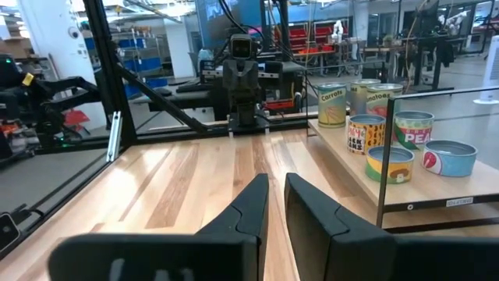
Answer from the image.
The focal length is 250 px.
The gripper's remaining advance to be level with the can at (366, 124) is 32.1 cm.
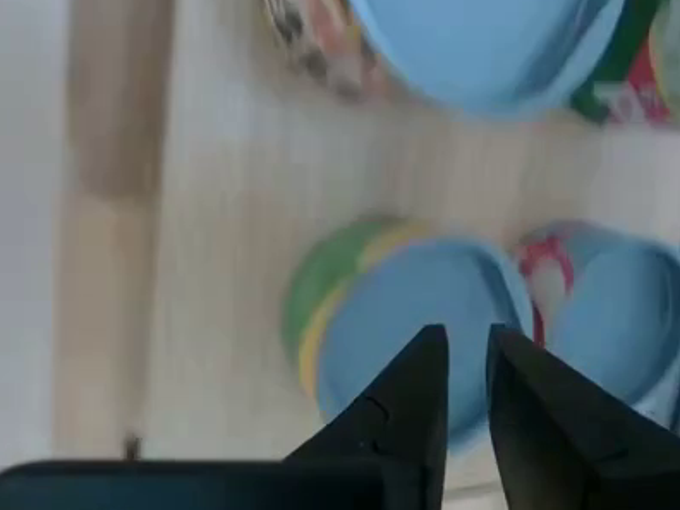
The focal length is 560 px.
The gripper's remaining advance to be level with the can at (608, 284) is 7.0 cm.
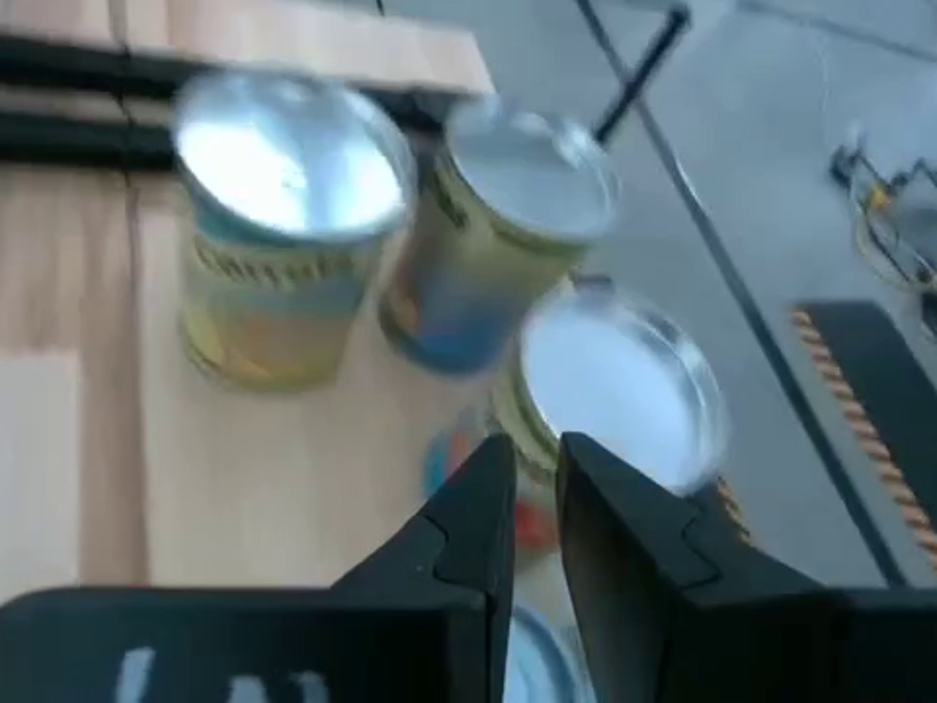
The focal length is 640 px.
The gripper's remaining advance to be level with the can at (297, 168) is 9.2 cm.
